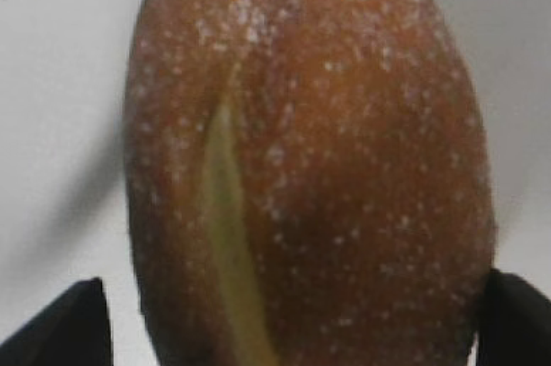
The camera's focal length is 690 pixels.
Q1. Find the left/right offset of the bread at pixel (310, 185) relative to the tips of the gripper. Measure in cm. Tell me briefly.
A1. From here, 0.3 centimetres to the right.

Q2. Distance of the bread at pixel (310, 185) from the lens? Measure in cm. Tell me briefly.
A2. About 10.3 centimetres.

